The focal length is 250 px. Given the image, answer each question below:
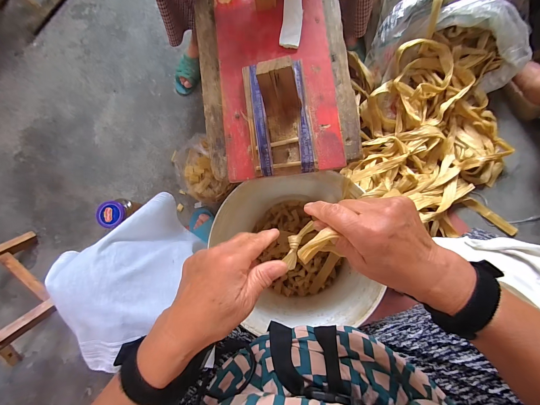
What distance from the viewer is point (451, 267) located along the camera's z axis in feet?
0.747

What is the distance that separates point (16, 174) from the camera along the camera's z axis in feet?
2.896

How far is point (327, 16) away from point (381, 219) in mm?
349

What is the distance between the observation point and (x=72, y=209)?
858mm

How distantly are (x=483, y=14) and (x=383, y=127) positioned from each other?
13.36 inches

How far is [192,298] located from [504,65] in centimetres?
99.7

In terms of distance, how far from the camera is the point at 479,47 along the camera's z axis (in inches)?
29.04

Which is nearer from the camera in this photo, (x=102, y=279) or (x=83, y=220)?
(x=102, y=279)

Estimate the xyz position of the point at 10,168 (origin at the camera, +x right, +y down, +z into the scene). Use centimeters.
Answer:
(-90.8, -12.0, 88.7)

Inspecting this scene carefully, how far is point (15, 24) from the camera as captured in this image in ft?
3.211

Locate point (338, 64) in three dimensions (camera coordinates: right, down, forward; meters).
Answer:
(0.106, -0.212, 0.390)

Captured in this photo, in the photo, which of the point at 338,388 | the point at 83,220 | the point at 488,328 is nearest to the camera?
the point at 488,328

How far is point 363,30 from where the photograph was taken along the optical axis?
2.117 ft

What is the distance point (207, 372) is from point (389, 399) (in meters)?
0.242

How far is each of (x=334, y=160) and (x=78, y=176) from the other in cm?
90.7

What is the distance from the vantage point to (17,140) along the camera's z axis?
906 mm

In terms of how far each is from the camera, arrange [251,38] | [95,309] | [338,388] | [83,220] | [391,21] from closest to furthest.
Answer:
[338,388]
[95,309]
[251,38]
[391,21]
[83,220]

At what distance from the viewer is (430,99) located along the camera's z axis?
29.59 inches

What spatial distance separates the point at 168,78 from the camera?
89.1 centimetres

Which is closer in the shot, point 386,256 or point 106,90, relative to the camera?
point 386,256

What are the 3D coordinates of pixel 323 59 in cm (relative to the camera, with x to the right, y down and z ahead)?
(8.0, -21.2, 37.7)

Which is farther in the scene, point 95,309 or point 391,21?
point 391,21

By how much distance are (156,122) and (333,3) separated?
68.5cm
